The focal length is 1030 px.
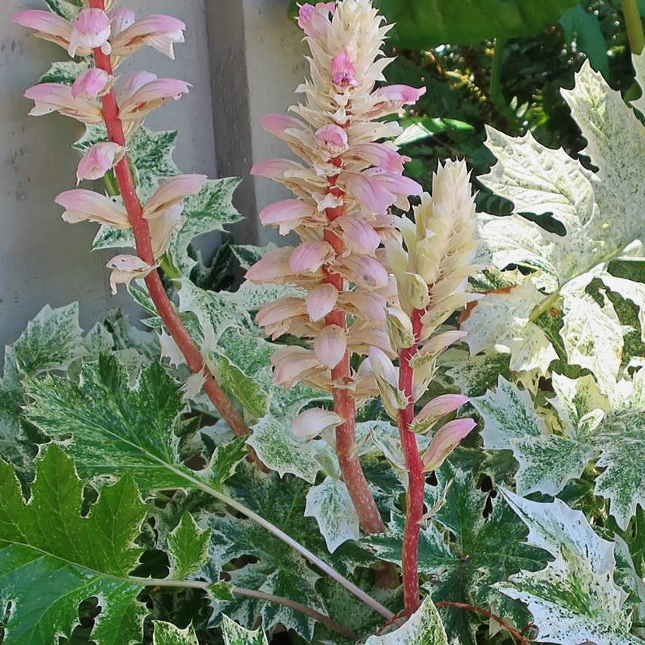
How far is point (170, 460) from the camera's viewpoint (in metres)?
0.82

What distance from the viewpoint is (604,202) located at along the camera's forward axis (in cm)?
100

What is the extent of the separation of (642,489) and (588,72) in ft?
1.42

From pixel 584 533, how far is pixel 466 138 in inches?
35.0

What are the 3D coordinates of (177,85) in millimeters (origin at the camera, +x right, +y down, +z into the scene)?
(-105, -170, 740)

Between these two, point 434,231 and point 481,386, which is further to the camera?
point 481,386

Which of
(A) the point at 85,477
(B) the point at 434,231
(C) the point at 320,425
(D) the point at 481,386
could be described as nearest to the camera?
(B) the point at 434,231

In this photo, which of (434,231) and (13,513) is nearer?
(434,231)

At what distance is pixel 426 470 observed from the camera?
25.0 inches

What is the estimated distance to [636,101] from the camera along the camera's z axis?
3.31 feet

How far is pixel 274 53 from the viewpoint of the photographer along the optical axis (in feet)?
3.60

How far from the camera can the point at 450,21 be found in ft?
3.42

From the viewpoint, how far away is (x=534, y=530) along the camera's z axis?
667 millimetres

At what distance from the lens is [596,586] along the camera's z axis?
66 cm

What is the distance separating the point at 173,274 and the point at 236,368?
5.6 inches

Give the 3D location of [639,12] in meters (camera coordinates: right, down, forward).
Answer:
(0.48, -0.47, 1.53)

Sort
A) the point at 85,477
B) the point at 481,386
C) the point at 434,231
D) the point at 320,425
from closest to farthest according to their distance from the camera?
the point at 434,231
the point at 320,425
the point at 85,477
the point at 481,386

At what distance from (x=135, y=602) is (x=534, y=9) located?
67cm

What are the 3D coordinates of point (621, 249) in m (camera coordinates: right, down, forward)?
(0.29, -0.07, 0.99)

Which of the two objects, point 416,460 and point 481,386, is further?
point 481,386

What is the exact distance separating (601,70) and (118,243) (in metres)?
0.90

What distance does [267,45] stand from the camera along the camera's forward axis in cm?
109

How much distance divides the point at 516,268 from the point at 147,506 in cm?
53
